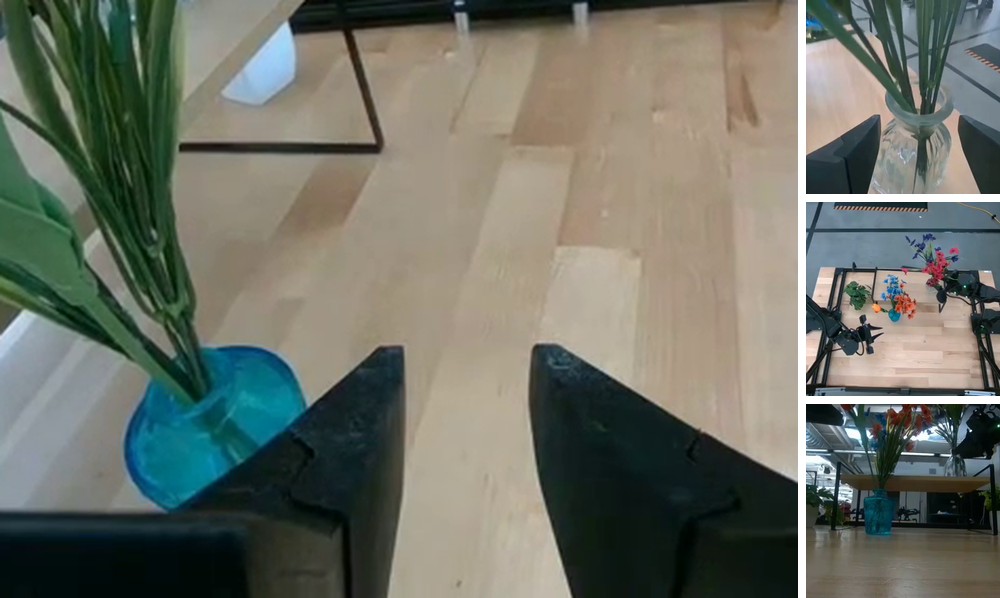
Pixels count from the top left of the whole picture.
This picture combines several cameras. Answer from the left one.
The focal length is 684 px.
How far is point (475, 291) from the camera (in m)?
0.389
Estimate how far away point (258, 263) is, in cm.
45.0
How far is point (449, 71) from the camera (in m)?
0.588
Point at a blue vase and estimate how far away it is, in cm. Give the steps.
Pixel: (203, 421)
Endpoints: (128, 470), (282, 361)
Span in the image = sqrt((282 - 128)^2 + (470 - 361)^2) = 189 px
True span: about 7.2 cm
Distance from the camera = focal length * true span / span in the image = 684 * 7.2 / 189 = 26.1 cm
